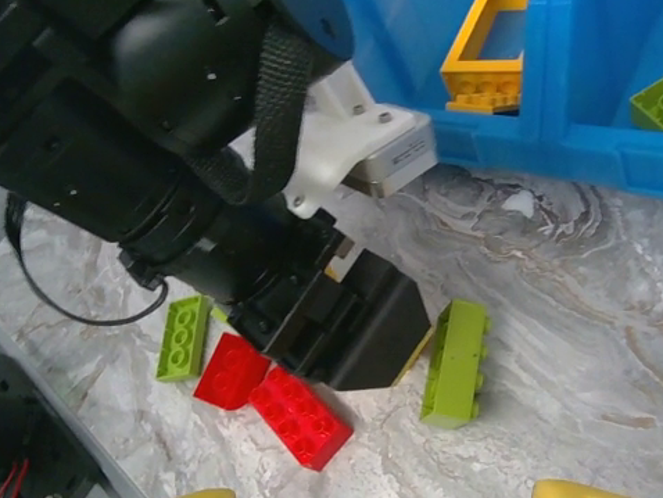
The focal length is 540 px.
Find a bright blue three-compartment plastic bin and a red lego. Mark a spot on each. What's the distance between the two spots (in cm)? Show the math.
Bright blue three-compartment plastic bin: at (605, 32), depth: about 28.7 cm
Red lego: at (303, 422), depth: about 31.6 cm
Gap across the image: about 27.1 cm
Depth gap = 31.6 - 28.7 = 2.9 cm
Straight-line distance = sqrt(gap across the image^2 + depth gap^2) = sqrt(27.1^2 + 2.9^2) = 27.3 cm
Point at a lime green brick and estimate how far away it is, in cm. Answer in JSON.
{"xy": [179, 362], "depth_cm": 38.6}
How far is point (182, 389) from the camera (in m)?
0.391
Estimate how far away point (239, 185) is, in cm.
18.0
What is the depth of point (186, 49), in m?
0.140
